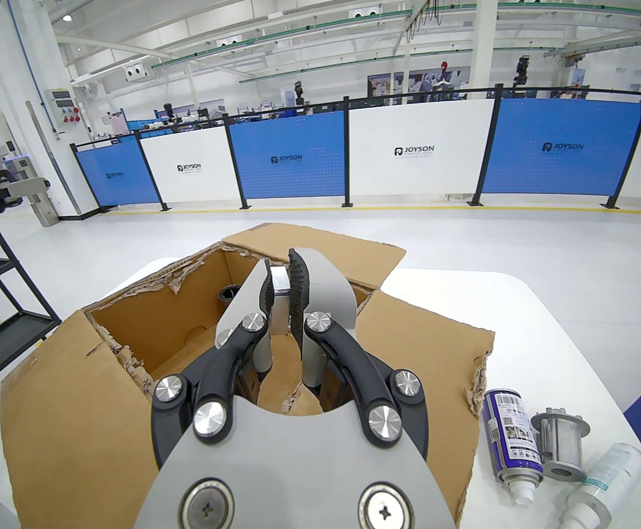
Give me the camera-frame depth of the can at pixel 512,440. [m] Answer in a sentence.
The can at pixel 512,440 sits about 0.23 m away.
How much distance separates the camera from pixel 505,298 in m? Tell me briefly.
0.47 m from the camera.
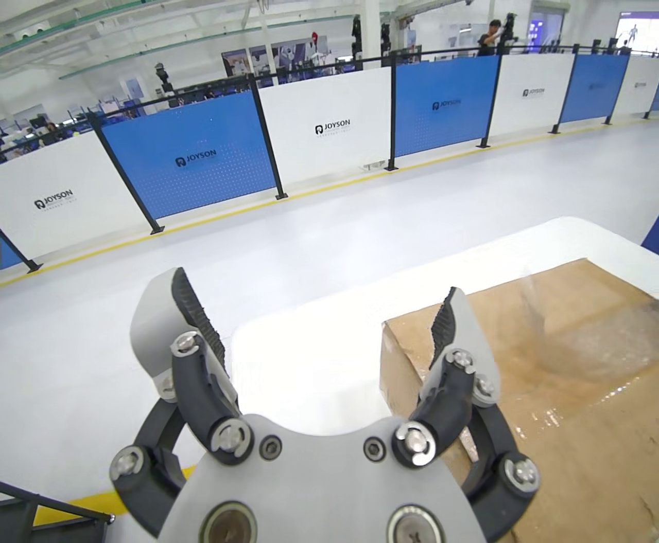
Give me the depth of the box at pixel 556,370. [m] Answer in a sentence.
The box at pixel 556,370 sits about 0.21 m away.
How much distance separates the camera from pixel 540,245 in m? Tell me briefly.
0.60 m from the camera.
